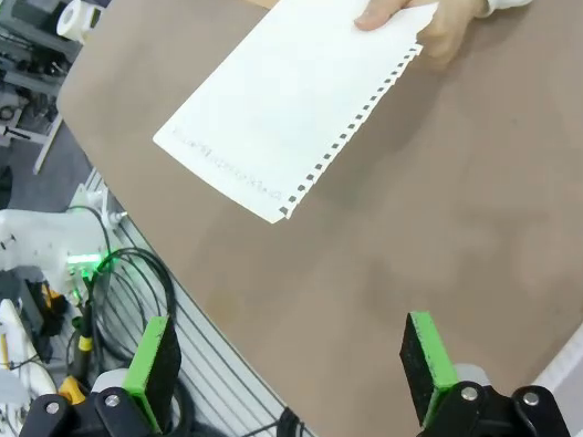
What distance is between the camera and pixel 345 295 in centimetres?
41.2

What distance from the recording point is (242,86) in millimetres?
287

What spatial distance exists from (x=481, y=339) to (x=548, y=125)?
0.710 feet

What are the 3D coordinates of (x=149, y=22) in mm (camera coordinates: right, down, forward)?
(-242, -331, 599)

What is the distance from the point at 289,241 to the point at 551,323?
11.36 inches

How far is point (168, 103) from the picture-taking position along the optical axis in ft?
1.815

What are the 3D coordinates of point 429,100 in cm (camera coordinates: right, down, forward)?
(14.1, -12.1, 38.4)

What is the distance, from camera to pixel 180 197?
1.724ft

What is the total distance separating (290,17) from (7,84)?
9.208 feet

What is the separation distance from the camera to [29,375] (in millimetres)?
812

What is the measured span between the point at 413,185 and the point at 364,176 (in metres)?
0.052

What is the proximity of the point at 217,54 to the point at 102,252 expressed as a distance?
483mm

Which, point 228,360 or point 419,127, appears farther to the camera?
point 228,360

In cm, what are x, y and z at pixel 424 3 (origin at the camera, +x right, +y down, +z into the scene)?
(10.4, -17.0, 27.5)

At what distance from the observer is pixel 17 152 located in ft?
8.072

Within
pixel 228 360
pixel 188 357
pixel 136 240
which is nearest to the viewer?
pixel 228 360

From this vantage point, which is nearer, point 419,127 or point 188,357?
point 419,127

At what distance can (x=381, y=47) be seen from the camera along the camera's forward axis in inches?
10.63

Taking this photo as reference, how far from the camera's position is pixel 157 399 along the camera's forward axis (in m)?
0.108

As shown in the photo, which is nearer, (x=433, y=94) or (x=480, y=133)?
(x=480, y=133)

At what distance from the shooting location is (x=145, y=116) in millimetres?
574

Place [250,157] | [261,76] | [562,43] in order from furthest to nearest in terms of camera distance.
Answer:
[562,43]
[261,76]
[250,157]

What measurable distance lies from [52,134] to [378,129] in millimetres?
2392
